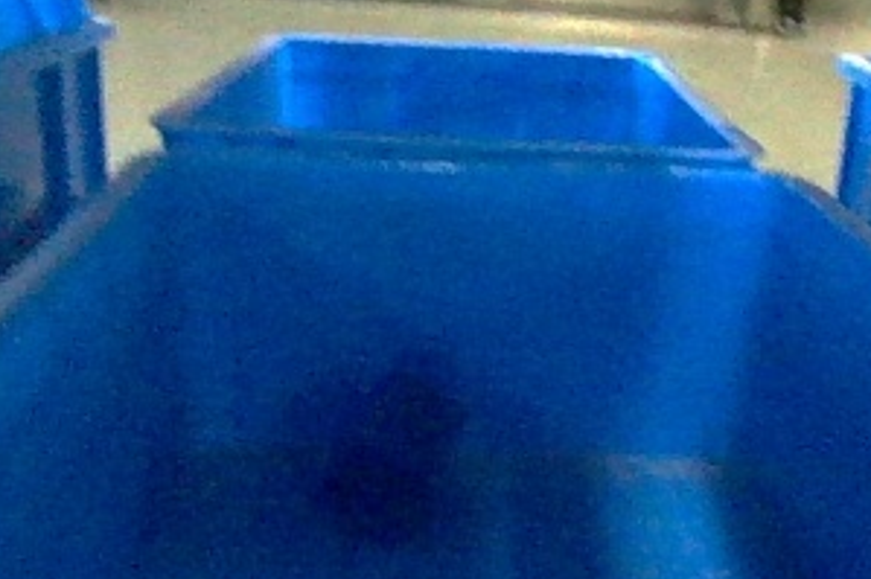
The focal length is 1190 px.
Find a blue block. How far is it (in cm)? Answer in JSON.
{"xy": [452, 103], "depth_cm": 96.5}
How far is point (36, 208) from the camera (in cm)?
84.2
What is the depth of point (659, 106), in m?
0.853
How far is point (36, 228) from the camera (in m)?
0.844
